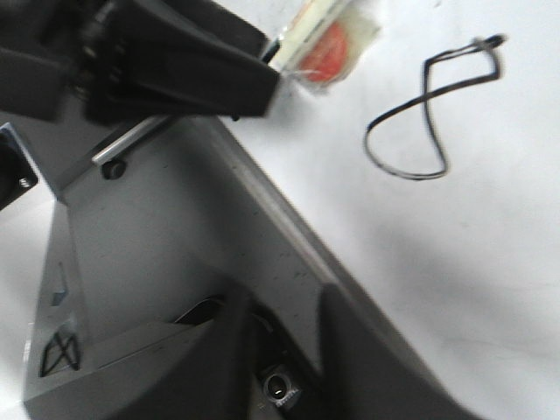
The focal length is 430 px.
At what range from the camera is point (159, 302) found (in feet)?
3.872

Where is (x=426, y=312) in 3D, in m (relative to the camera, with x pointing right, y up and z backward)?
(0.069, -0.054, -0.209)

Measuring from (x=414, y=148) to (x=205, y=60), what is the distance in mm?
98

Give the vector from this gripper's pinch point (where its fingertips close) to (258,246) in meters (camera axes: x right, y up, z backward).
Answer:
(-0.064, -0.084, -0.976)

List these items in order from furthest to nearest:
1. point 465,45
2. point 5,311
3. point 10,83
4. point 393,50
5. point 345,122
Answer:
point 5,311, point 345,122, point 393,50, point 465,45, point 10,83

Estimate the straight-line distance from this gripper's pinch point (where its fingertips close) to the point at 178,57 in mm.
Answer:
105

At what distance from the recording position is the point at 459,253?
190 mm

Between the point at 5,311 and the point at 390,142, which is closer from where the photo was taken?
the point at 390,142

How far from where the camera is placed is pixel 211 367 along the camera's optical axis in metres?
0.074

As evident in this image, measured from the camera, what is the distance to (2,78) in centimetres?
13.4

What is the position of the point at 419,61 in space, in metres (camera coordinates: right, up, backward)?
(0.058, 0.059, -0.183)

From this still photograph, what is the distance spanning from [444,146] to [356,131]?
0.045m

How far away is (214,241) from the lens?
3.952 feet

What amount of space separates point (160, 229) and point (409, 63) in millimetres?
1159

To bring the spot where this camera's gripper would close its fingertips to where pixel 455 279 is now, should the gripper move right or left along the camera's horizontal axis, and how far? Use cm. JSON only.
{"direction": "right", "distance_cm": 7.7}

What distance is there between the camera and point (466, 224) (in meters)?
0.185

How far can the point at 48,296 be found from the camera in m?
0.419

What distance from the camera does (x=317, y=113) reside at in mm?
227

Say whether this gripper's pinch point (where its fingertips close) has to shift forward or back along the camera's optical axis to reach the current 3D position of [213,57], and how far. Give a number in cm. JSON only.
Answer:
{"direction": "forward", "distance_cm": 4.9}

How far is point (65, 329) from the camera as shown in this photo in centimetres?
45.7

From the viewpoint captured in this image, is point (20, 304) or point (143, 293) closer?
point (20, 304)

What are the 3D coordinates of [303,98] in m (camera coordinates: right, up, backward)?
(0.011, 0.055, -0.231)

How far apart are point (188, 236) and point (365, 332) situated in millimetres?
1185

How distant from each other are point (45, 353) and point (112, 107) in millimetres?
362

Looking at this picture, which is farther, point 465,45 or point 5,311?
point 5,311

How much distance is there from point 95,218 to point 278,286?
0.708 metres

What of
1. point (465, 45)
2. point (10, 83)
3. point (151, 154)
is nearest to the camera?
point (10, 83)
